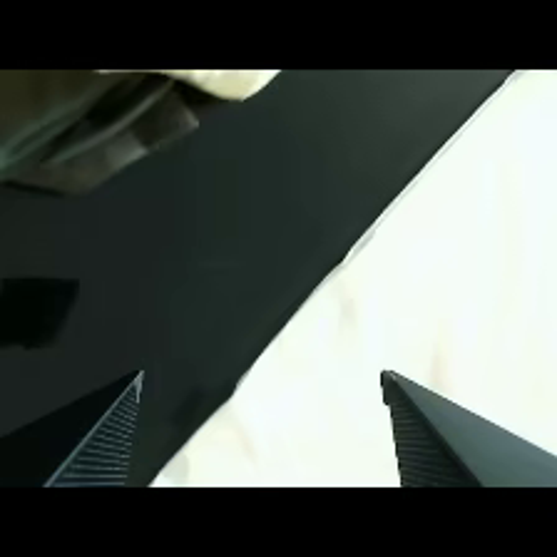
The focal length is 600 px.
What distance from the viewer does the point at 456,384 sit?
41.7cm

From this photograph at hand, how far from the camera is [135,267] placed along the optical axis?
11.64 inches

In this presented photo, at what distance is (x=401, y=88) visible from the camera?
0.377 metres

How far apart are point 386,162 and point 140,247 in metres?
0.169

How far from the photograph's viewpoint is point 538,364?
0.462 m

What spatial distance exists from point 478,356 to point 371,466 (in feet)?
0.384

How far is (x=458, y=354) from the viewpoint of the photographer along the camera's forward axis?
1.367 ft

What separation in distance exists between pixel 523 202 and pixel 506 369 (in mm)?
124

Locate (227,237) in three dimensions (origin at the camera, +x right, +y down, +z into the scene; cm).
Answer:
(-1.7, -2.7, 32.1)

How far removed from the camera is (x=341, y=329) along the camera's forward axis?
361 millimetres

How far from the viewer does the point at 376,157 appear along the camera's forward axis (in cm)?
36.9

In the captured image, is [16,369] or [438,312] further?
[438,312]

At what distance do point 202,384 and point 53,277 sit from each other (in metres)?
0.095

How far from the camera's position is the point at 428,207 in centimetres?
39.5

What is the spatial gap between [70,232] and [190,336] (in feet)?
0.264

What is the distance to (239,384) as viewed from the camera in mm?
329

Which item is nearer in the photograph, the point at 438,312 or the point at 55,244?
the point at 55,244

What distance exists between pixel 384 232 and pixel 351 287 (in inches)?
1.68

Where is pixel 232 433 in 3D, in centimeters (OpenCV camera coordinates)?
(-1.5, 8.0, 32.8)

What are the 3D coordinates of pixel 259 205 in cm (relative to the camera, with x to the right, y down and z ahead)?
(0.0, -4.6, 33.0)
